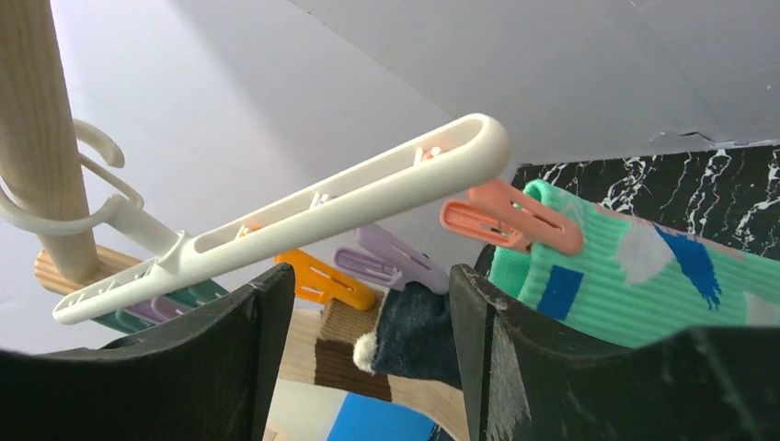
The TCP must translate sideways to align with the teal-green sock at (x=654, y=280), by 0.13 meters right.
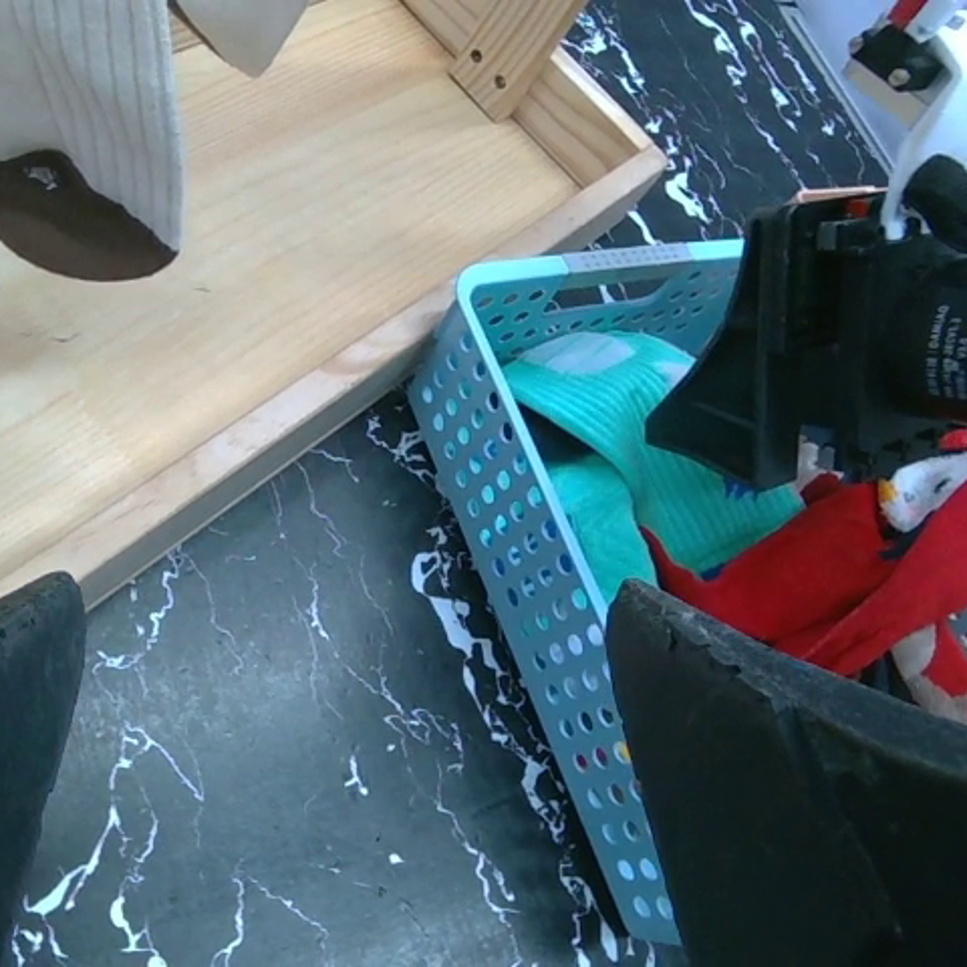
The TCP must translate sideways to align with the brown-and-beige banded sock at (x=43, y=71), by 0.07 meters left.
